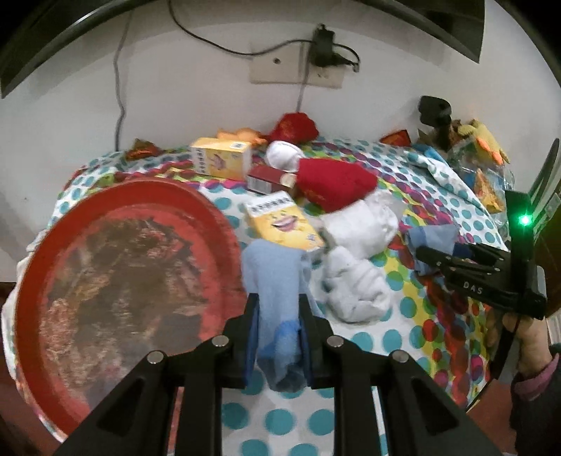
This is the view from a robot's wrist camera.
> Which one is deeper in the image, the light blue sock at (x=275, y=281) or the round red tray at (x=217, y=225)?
round red tray
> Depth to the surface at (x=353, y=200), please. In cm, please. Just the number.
23.3
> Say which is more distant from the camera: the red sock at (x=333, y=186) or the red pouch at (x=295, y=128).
red pouch
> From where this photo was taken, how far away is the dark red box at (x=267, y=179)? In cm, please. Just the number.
25.8
